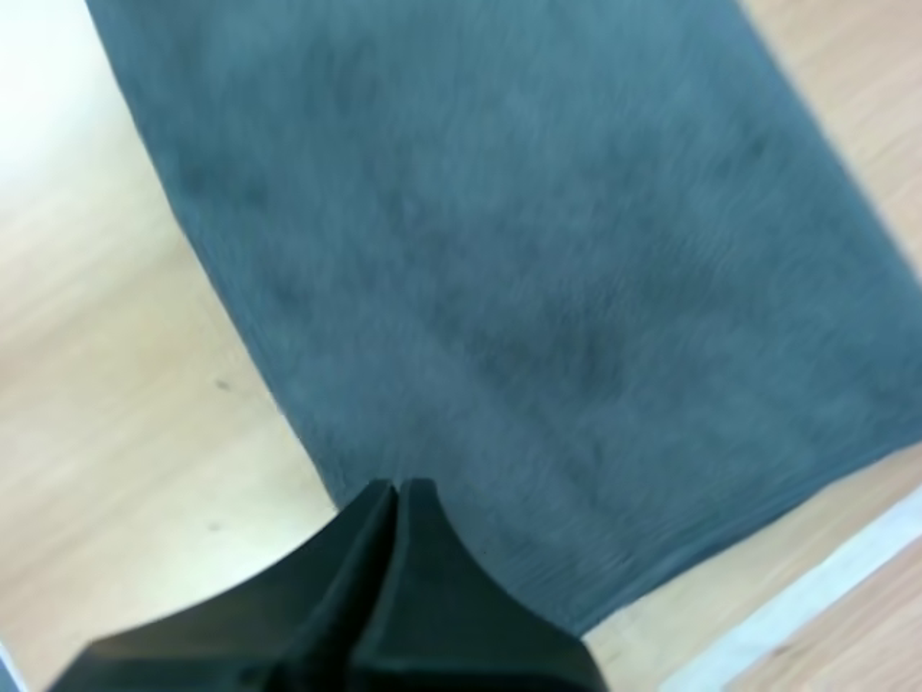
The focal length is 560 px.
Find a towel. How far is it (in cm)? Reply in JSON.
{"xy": [548, 258], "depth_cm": 17.6}
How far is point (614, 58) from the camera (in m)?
0.181
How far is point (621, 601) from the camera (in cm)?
16.2
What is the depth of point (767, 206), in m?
0.174
